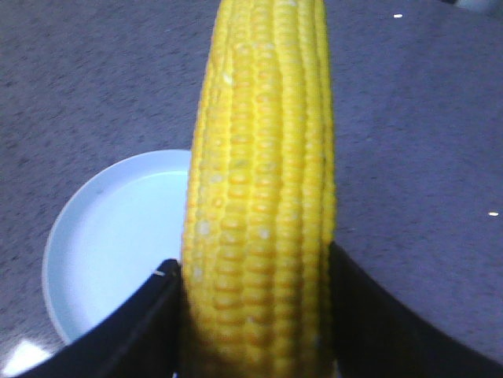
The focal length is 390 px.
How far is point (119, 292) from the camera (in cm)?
29.5
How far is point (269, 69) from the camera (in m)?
0.11
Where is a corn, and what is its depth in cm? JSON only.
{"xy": [261, 214], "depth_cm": 9.8}
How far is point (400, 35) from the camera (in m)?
0.44
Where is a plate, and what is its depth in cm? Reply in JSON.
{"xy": [115, 230], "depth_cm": 31.6}
